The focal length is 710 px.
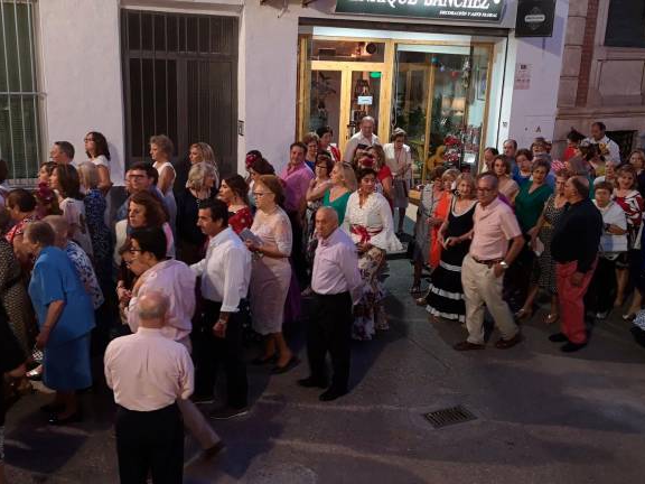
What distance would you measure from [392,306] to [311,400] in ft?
8.57

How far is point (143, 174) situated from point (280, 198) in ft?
4.34

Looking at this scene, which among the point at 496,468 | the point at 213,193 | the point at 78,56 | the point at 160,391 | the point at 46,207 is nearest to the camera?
the point at 160,391

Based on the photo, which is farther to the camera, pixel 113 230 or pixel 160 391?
pixel 113 230

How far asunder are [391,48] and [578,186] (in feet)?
23.0

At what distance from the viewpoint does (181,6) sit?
10157mm

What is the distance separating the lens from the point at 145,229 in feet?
14.9

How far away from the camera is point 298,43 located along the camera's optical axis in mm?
11384

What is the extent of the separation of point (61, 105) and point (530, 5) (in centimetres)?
774

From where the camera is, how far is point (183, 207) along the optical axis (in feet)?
22.9

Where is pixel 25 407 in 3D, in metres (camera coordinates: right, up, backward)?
(-2.38, -1.32, -5.71)

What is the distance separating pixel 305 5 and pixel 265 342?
5938 millimetres

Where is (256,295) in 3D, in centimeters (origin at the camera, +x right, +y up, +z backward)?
(-59, -48, -640)

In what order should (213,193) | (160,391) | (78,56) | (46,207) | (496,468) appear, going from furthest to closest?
(78,56), (213,193), (46,207), (496,468), (160,391)

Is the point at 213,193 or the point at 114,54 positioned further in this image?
the point at 114,54

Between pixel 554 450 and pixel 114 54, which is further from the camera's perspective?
pixel 114 54

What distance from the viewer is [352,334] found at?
23.7ft

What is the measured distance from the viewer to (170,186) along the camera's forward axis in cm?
765

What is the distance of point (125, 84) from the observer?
10.3 meters

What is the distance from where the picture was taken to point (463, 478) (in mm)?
4935

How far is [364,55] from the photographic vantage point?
12995 millimetres

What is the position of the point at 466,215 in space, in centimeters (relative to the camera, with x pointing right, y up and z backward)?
(146, 27, -715)

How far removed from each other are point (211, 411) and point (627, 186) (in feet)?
17.8
